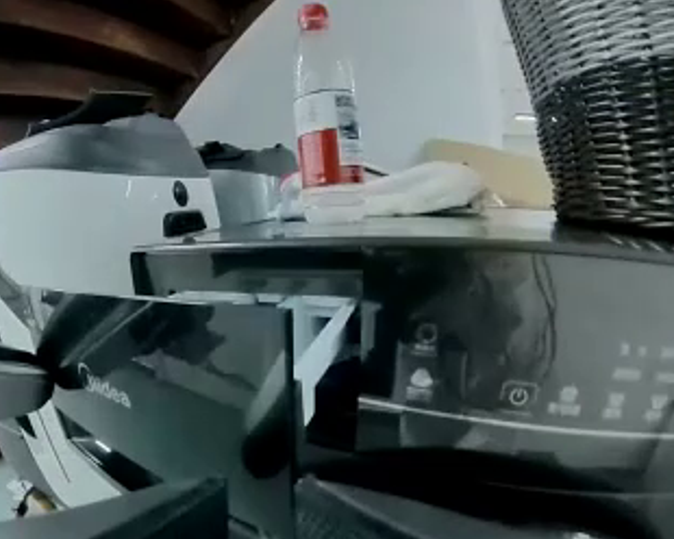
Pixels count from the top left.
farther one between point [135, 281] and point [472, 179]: point [472, 179]
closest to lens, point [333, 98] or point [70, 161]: point [333, 98]
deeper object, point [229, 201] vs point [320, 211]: point [229, 201]
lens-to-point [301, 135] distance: 31.9 centimeters
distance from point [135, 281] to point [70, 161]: 34.2 centimeters
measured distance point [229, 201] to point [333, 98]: 92.4 centimeters
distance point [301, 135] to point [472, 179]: 21.9 centimeters
